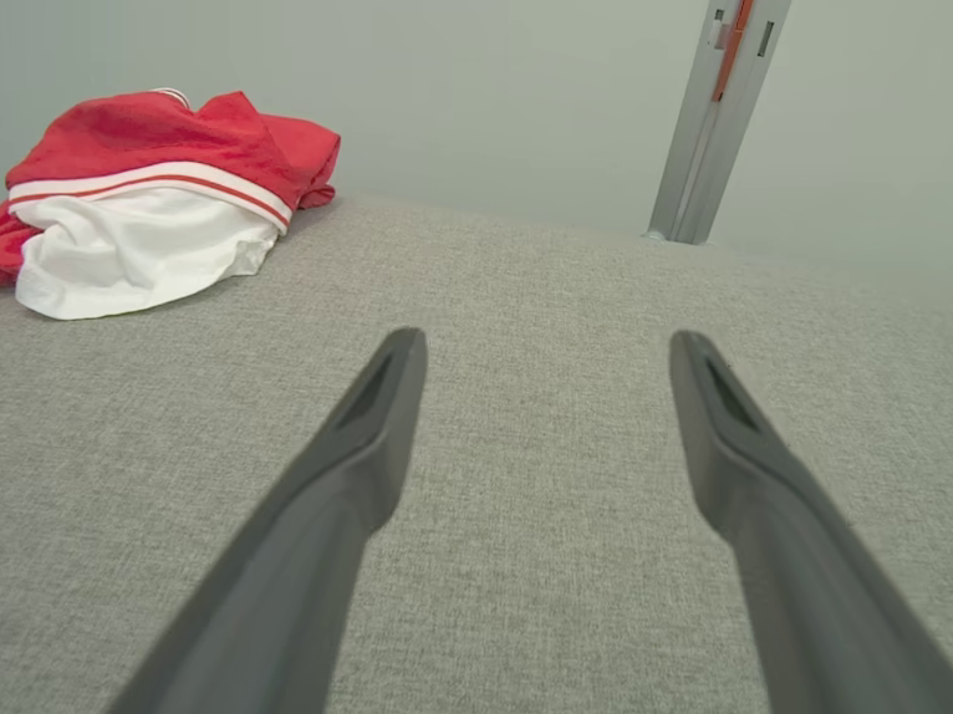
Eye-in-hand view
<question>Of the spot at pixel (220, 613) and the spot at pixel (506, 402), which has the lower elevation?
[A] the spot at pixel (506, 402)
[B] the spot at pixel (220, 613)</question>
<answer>[A] the spot at pixel (506, 402)</answer>
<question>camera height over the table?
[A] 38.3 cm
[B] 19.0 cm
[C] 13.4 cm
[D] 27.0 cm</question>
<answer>[B] 19.0 cm</answer>
